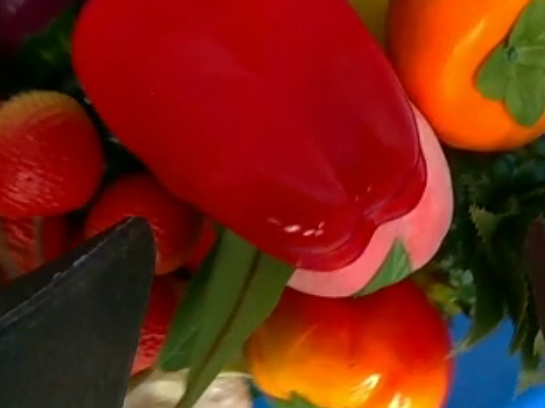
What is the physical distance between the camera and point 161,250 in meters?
0.236

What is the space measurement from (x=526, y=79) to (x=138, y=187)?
142 mm

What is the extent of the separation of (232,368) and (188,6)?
14.9 cm

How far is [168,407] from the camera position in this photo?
0.856 feet

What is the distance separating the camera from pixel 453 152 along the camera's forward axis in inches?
10.43

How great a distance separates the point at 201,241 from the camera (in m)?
0.244

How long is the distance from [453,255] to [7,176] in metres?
0.162

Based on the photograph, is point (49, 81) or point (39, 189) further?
point (49, 81)

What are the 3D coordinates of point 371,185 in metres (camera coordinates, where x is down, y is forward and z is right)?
(-0.005, 0.169, 0.025)

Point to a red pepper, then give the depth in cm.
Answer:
(248, 95), 16.6 cm

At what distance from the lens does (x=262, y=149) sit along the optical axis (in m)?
0.165

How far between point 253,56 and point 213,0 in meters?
0.019

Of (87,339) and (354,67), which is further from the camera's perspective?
(354,67)

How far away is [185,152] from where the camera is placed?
0.173 m

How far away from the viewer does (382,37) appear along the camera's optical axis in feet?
0.842

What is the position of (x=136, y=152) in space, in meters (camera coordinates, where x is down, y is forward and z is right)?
(-0.014, 0.187, -0.036)

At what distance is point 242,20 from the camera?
16.8 cm

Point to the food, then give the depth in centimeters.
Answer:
(490,42), 21.7 centimeters

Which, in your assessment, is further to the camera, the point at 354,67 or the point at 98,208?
the point at 98,208
